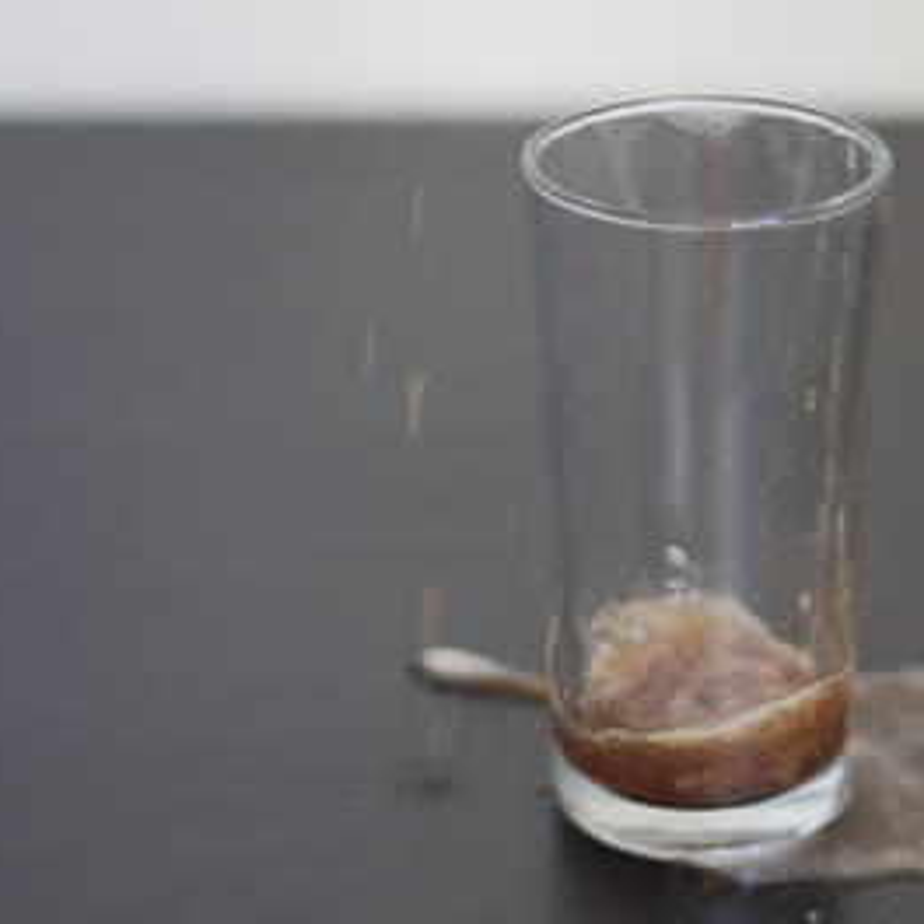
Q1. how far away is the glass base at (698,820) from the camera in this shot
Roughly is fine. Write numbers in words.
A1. Eight hundred forty-three millimetres.

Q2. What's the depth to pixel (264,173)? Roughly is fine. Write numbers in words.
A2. One thousand one hundred thirty-two millimetres.

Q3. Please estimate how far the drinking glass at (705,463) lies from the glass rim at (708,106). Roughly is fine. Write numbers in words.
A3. Seventy-five millimetres.

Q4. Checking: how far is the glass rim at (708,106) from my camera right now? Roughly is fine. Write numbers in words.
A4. Eight hundred fifty-eight millimetres.

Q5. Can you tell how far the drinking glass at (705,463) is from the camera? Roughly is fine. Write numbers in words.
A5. Eight hundred thirty-six millimetres.

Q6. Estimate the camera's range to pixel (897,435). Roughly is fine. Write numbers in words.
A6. One thousand five millimetres.

